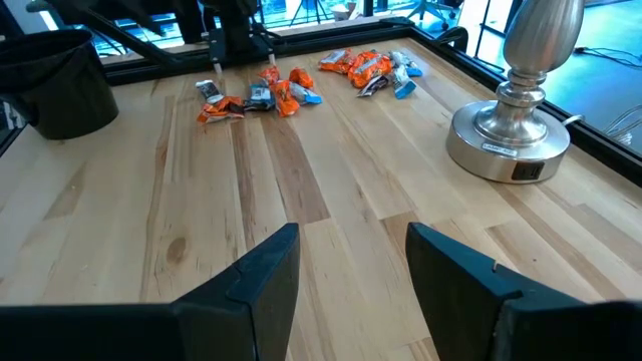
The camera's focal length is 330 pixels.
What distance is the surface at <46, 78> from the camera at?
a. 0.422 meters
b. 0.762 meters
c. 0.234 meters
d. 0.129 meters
a
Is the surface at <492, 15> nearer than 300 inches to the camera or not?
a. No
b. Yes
b
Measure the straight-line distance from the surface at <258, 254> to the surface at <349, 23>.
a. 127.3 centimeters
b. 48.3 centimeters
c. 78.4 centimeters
c
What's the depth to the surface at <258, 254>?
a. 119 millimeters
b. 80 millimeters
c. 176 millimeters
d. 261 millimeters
b
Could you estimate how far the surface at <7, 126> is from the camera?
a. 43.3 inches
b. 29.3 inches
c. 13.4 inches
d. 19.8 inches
d
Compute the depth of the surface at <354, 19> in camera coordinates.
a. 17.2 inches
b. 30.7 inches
b
